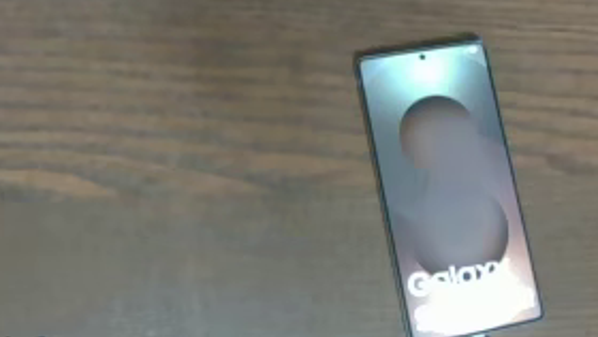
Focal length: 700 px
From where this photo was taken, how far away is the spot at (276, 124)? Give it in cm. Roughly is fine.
Maybe 39 centimetres.

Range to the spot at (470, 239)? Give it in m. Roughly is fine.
Depth: 0.37 metres.

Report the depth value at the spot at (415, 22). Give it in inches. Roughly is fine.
The depth is 16 inches.

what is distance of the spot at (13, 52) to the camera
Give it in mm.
It's about 384 millimetres away.

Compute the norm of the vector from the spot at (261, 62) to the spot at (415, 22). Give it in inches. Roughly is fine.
Straight line: 4 inches.

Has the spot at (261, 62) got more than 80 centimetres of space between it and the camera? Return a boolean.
False

